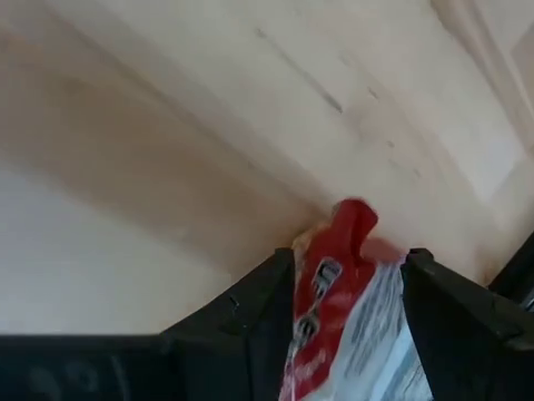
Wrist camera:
1. tool tip to the crinkly red-and-white noodle packet at [338, 306], distance please
0.5 inches.
